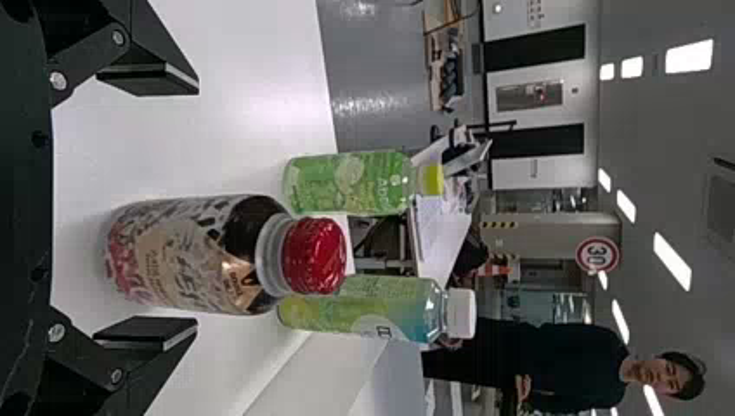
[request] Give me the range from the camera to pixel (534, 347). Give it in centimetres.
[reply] Depth: 182.2 centimetres.
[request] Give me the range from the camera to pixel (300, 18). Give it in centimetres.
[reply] Depth: 40.7 centimetres.
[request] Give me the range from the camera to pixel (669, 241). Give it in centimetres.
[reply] Depth: 449.1 centimetres.
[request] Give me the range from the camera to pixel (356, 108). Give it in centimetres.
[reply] Depth: 281.3 centimetres.
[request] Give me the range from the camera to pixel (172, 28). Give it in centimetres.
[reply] Depth: 25.6 centimetres.
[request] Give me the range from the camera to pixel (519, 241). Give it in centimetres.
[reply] Depth: 770.5 centimetres.
